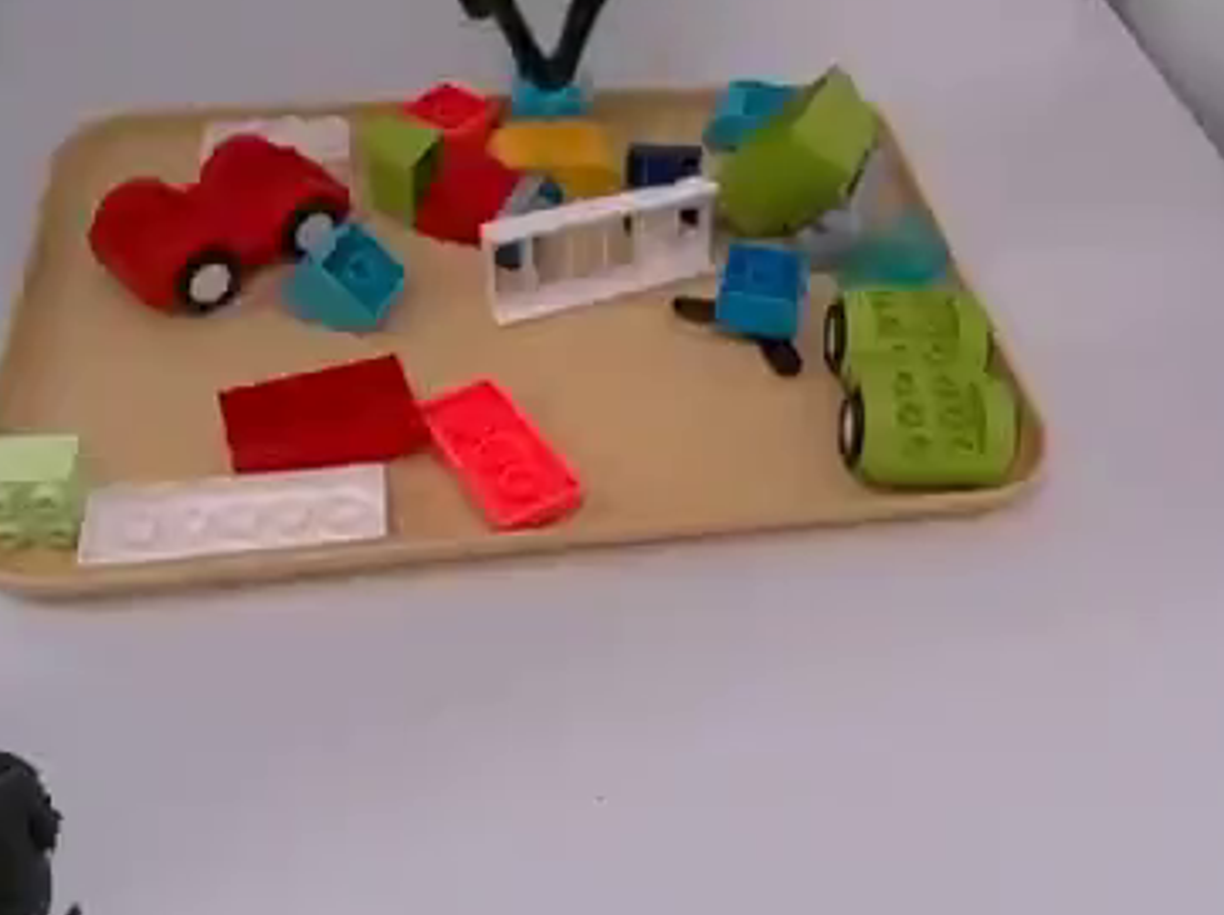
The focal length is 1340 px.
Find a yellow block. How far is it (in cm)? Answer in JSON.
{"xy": [574, 150], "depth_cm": 58.9}
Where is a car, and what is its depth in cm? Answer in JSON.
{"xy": [181, 249], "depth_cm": 50.7}
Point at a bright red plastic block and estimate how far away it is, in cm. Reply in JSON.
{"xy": [513, 472], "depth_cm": 45.7}
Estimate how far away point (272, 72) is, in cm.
65.9
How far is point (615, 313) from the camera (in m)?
0.54
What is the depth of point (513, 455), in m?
0.46
